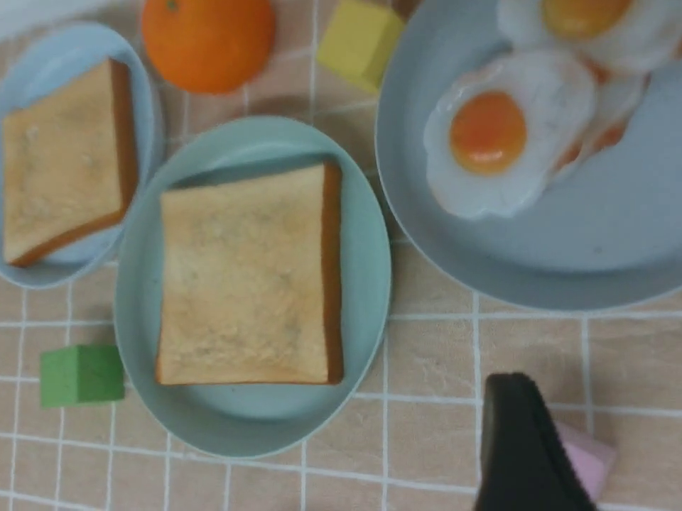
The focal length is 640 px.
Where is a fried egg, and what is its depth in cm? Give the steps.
Location: (511, 116)
Opposite edges: (435, 197), (581, 61)
Size in the image = sqrt((581 - 435)**2 + (197 - 61)**2) = 200 px
True size ~ 8.6 cm
Distance = focal length * true size / size in the image = 640 * 8.6 / 200 = 27.5 cm
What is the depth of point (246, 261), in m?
0.350
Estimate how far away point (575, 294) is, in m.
0.272
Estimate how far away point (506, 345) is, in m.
0.295
